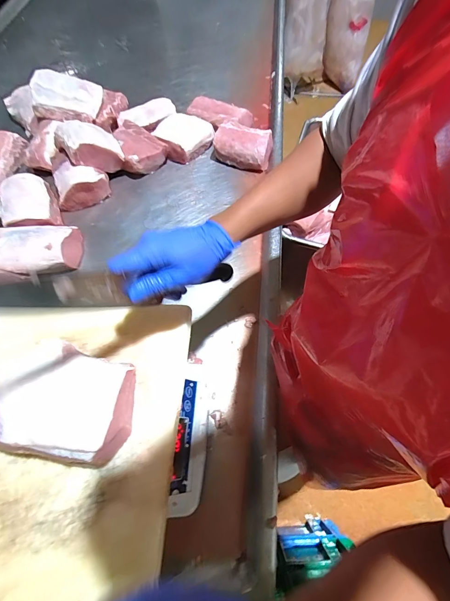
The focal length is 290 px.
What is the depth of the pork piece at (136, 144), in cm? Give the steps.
Edges: (133, 122), (133, 174)
True span ≈ 14.1 cm
Apparent span = 174 - 122 = 52 px
Depth = focal length · true span / apparent span = 290 · 14.1 / 52 = 78.6 cm
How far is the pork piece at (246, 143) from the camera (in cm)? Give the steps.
Edges: (213, 140), (271, 152)
True span ≈ 16.5 cm
Apparent span = √((271 - 213)² + (152 - 140)²) = 59 px
Depth = focal length · true span / apparent span = 290 · 16.5 / 59 = 81.1 cm
